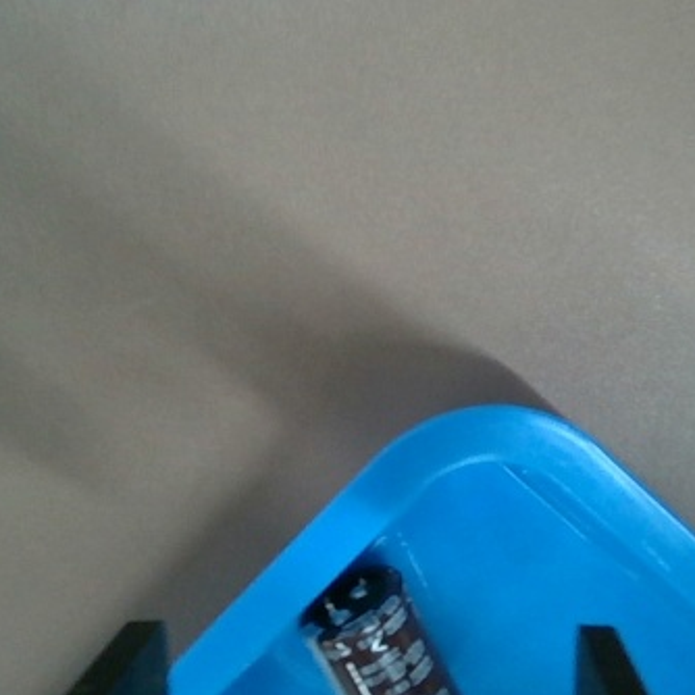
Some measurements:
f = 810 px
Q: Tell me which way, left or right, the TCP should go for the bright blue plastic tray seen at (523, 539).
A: right
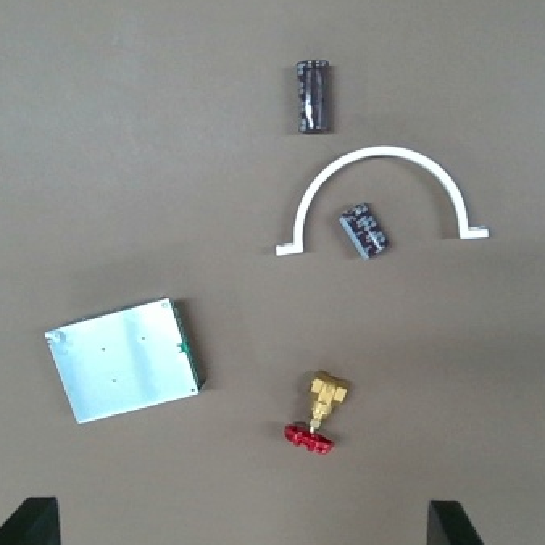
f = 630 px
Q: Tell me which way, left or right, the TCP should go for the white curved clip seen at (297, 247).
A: right
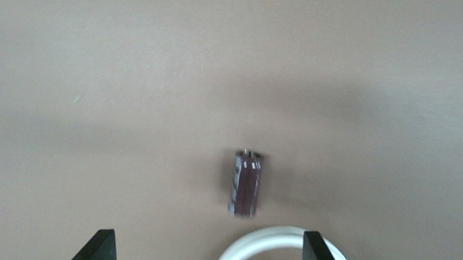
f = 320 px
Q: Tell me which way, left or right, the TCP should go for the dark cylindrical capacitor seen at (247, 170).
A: right
